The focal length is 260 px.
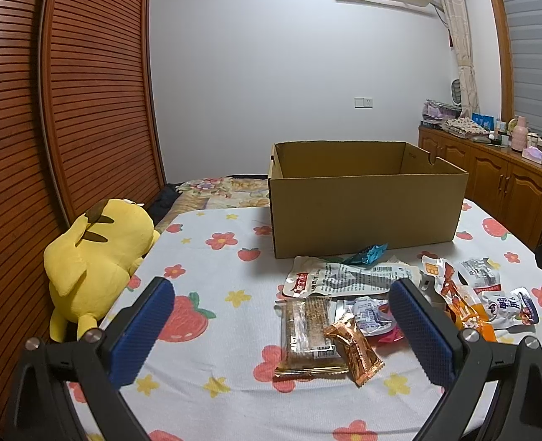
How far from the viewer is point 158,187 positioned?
1.224 m

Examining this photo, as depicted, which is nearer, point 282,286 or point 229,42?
point 282,286

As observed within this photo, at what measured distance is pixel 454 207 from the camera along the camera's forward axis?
1.057ft

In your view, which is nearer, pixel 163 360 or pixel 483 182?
pixel 163 360

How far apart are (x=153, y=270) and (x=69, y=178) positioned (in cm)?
51.8

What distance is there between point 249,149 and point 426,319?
7.204 ft

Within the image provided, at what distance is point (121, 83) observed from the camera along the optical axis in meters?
0.823

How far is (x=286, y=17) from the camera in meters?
1.612

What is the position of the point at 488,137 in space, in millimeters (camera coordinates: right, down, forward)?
(1555, -574, 1273)

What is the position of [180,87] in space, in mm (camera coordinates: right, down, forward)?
(-790, -1120, 1895)

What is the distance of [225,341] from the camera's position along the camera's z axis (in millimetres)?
243

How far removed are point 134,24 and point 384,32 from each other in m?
1.964

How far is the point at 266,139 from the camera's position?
6.942 ft

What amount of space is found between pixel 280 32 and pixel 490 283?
2.172 metres

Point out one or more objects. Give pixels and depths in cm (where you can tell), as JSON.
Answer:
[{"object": "slatted wardrobe", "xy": [34, 138]}, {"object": "brown bar", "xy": [309, 334], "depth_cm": 22.2}, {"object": "long white packet", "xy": [352, 278], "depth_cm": 29.4}, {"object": "teal wrapper", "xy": [366, 255], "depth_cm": 31.1}, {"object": "yellow plush toy", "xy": [97, 255], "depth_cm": 54.1}, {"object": "orange-brown wrapper", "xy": [354, 349], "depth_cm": 20.0}]

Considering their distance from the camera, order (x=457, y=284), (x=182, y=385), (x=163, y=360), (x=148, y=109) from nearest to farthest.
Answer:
(x=182, y=385) → (x=163, y=360) → (x=457, y=284) → (x=148, y=109)

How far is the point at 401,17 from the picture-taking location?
5.015 ft

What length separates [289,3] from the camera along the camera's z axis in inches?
61.08
